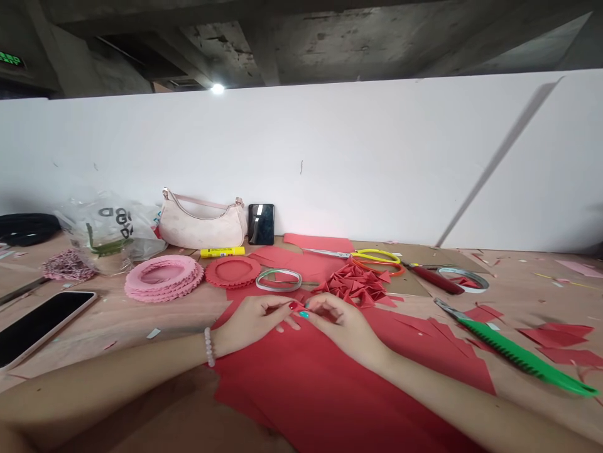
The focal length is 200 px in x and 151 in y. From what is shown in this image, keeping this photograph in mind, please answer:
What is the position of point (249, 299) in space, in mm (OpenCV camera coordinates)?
(-75, 141, 277)

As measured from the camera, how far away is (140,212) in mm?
419

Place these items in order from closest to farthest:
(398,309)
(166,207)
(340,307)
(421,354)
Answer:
(340,307)
(421,354)
(398,309)
(166,207)

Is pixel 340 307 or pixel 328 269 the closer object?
pixel 340 307

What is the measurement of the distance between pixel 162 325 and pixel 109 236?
0.887 ft

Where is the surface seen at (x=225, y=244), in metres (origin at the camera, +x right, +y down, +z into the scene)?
(-0.205, 0.067, 0.503)

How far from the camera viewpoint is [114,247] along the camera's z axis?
13.44 inches

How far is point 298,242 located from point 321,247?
0.066 metres

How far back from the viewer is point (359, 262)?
20.06 inches

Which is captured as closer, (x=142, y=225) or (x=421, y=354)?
(x=421, y=354)

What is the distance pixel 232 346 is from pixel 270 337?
0.070 metres

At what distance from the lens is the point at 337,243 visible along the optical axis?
2.009 feet

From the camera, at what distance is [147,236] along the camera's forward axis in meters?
0.441

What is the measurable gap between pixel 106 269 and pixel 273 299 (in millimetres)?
385

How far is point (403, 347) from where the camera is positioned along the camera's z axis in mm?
330

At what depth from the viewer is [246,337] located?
24.4 centimetres

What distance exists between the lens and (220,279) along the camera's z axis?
392mm

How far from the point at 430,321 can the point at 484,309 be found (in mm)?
127

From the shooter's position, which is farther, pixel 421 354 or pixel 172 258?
pixel 172 258

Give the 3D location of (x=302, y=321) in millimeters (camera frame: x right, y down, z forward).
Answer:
(0, 187, 301)

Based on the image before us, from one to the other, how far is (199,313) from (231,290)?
7.8 cm

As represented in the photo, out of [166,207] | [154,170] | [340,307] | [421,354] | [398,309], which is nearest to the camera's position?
[340,307]

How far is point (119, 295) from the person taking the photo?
13.01 inches
